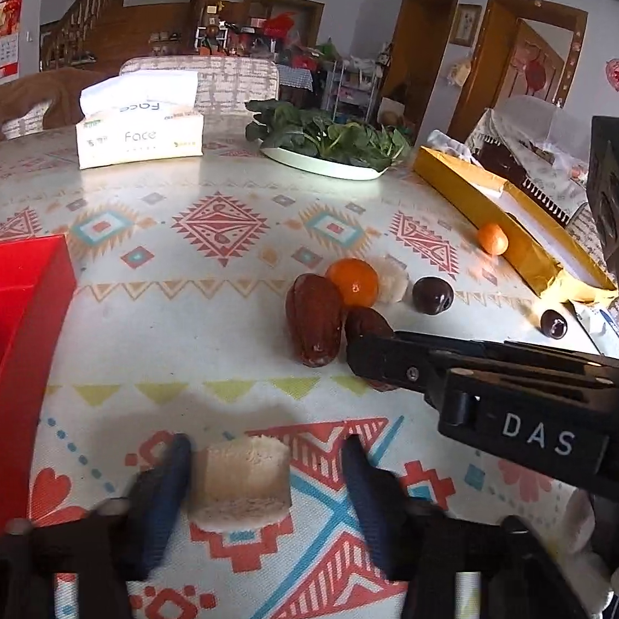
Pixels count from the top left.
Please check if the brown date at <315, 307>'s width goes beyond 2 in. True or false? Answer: false
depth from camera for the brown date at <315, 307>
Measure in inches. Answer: roughly 6.0 in
